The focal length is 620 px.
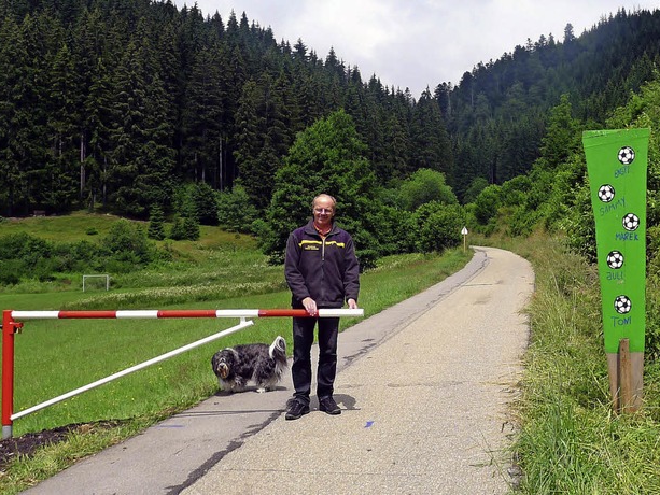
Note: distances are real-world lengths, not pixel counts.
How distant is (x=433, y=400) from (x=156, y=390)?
4853 millimetres

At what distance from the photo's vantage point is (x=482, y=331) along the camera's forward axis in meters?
12.1

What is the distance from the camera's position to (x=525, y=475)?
4.13 meters

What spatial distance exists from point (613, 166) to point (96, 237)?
70812mm

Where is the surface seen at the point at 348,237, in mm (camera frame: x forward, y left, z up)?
(6492, -192, 107)

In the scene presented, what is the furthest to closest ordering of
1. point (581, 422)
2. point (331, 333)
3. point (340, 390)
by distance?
point (340, 390) → point (331, 333) → point (581, 422)

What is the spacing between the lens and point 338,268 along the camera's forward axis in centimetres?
638

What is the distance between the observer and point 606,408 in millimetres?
5100

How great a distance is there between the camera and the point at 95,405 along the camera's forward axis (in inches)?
394

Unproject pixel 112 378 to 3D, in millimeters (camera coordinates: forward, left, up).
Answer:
(6182, 2175, -1308)

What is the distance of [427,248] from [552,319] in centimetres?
5682

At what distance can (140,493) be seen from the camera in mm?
4503

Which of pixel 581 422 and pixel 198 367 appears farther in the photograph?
pixel 198 367

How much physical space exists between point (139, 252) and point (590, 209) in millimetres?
57472

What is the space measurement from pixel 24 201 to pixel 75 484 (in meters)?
83.2

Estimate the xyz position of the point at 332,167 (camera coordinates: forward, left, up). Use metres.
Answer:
(51.34, -0.18, 6.66)

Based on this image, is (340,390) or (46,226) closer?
(340,390)

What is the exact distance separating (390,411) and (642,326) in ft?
8.44

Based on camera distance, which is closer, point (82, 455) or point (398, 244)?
point (82, 455)

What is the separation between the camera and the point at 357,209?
170 ft

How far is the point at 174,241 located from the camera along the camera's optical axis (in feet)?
244

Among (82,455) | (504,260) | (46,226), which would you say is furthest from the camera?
(46,226)

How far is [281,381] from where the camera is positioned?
8.30 metres
